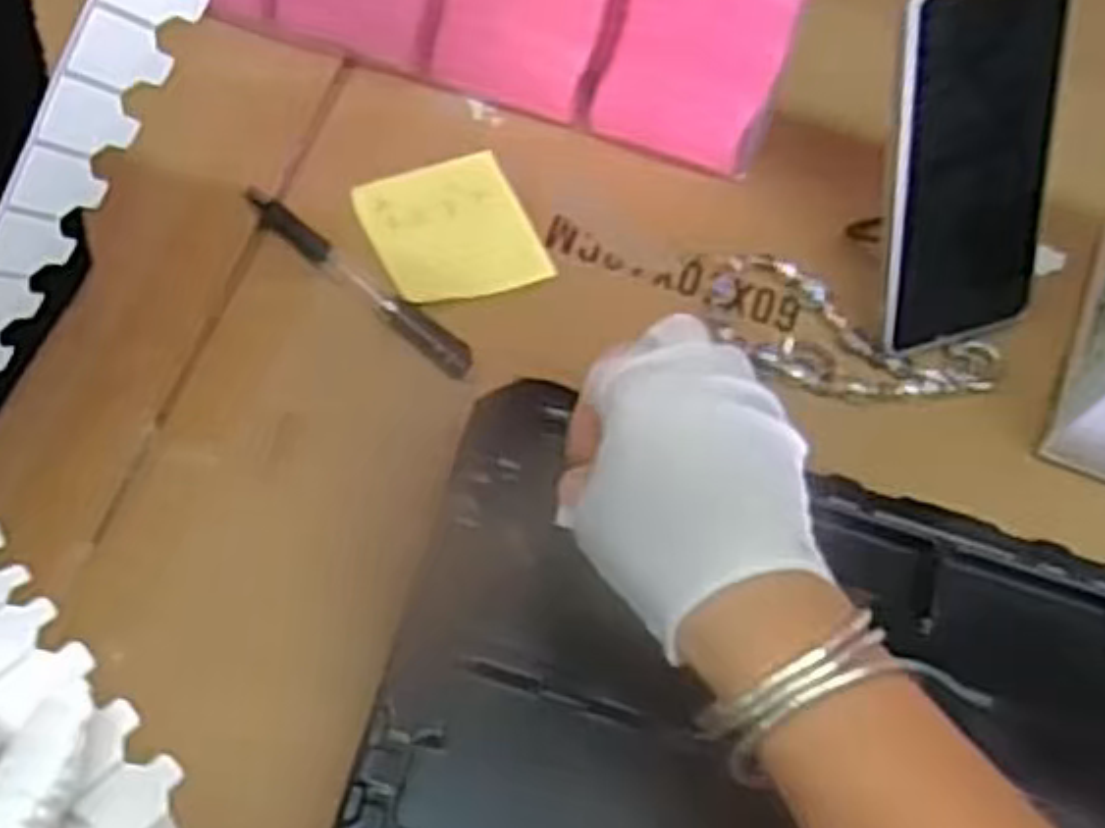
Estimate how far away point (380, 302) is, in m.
0.592
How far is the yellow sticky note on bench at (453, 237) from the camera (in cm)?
62.0
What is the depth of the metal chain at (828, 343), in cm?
59.8
